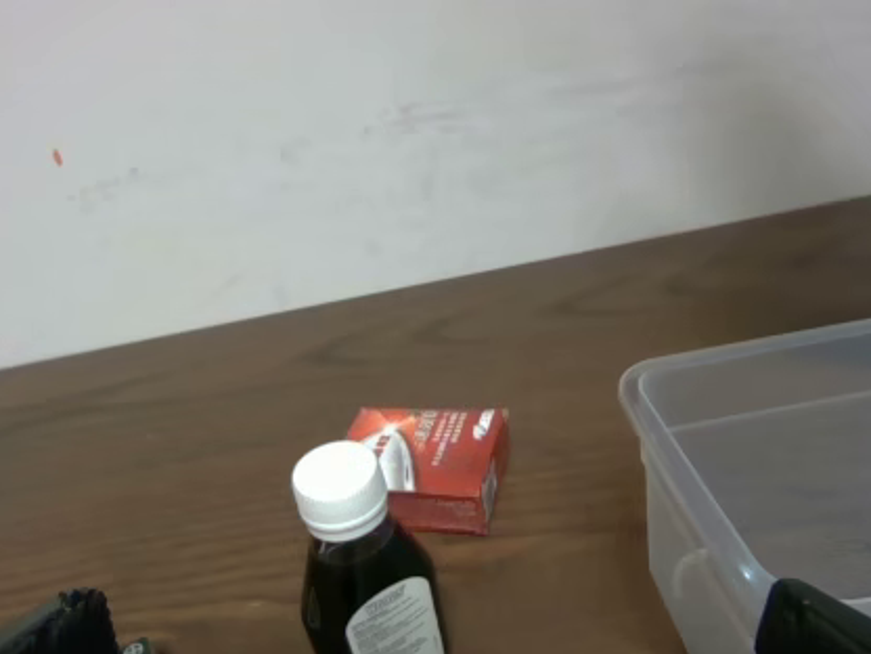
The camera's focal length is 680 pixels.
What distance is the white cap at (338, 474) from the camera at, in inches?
approx. 8.7 in
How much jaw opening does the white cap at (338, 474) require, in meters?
approx. 0.029 m
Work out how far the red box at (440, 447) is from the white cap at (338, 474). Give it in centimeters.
approx. 13.4 cm
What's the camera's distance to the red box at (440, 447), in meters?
approx. 0.351 m
